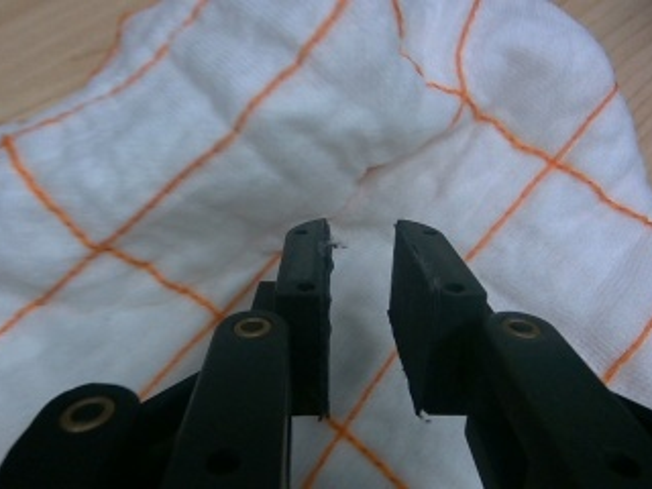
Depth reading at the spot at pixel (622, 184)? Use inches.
5.7
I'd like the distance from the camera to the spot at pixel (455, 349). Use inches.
3.0
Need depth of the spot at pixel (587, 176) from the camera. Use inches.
5.8
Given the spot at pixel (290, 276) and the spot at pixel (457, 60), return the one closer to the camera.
spot at pixel (290, 276)
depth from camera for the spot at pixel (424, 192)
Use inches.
5.6
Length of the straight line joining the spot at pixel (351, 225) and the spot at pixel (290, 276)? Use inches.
2.3
